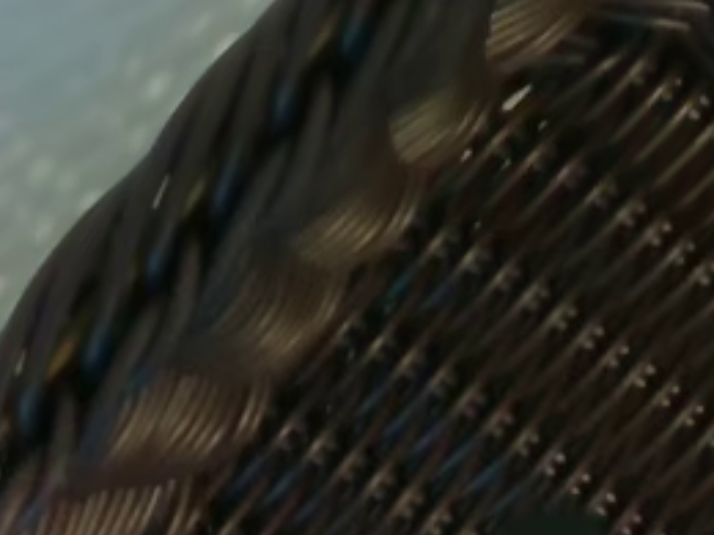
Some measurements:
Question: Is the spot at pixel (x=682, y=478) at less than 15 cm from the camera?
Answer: Nope.

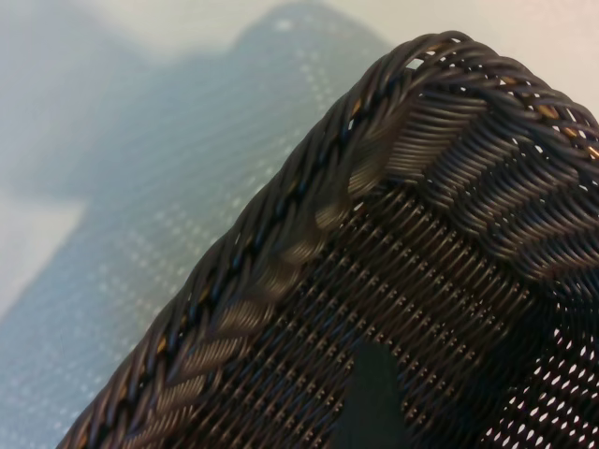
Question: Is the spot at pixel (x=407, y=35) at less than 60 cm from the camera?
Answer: Yep.

